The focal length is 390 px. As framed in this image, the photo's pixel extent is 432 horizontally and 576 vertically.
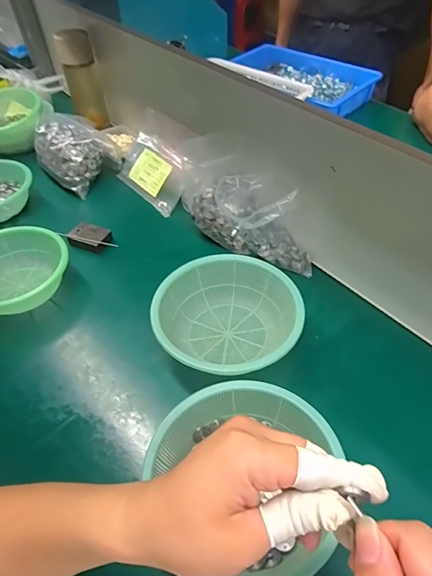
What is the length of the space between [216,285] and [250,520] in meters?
0.396

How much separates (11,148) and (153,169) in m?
0.367

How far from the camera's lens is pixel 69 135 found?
2.652 feet

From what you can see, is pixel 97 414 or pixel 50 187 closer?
pixel 97 414

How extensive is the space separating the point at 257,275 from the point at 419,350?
9.52 inches

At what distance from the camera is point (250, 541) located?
0.188 metres

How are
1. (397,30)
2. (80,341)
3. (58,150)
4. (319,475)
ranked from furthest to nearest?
(397,30) > (58,150) > (80,341) > (319,475)

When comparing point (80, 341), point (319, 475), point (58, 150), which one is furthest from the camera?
point (58, 150)

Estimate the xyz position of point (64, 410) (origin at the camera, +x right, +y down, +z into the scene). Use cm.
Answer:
(-18.2, 14.8, 46.3)

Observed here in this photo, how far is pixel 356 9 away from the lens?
1.042 meters

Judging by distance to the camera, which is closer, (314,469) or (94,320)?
(314,469)

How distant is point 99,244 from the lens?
26.18 inches

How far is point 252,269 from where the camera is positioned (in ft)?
1.834

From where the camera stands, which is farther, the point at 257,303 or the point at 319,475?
the point at 257,303

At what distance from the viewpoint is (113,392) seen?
48.2 centimetres

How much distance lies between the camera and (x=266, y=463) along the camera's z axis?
0.195 meters

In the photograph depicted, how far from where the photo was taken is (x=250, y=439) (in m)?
0.202

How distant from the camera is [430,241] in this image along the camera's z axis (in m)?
0.673

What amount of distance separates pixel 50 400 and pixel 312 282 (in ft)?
1.322

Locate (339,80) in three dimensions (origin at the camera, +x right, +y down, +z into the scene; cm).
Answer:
(32.8, -54.6, 105.9)

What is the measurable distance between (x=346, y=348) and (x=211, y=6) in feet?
3.223

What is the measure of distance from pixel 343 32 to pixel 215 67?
381 mm

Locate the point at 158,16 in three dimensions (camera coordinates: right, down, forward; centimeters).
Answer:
(-13.6, -65.1, 98.8)
